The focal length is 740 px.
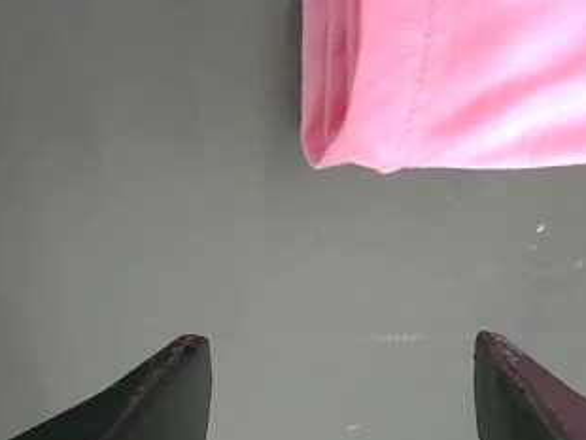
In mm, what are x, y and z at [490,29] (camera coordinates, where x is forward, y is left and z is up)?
(160, -43, 41)

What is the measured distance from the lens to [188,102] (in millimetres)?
176

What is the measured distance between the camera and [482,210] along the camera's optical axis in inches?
8.02

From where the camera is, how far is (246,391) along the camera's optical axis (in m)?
0.233

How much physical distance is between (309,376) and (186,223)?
0.228 feet

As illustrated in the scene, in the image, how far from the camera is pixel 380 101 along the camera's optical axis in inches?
6.19

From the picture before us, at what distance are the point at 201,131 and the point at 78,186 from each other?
0.034 meters

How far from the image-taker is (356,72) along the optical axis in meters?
0.153

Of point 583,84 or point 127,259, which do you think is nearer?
point 583,84

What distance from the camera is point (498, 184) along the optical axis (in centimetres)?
19.9

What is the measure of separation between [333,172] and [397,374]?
81 mm

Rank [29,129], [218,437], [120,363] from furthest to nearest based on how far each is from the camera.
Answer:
1. [218,437]
2. [120,363]
3. [29,129]

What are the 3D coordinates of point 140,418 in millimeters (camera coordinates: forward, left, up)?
(100, 21, -27)

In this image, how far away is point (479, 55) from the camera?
161 millimetres

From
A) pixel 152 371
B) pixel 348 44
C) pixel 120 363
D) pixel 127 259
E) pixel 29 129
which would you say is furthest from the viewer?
pixel 120 363

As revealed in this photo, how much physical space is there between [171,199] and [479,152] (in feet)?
0.254

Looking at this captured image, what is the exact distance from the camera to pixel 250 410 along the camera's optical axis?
0.237 meters

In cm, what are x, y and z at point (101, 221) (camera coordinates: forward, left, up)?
(19.1, 4.9, -0.1)

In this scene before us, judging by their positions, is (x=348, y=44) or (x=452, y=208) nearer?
(x=348, y=44)

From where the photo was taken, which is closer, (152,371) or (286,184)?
(152,371)

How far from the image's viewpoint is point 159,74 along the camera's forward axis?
0.171 m

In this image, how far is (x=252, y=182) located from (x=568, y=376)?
0.136m
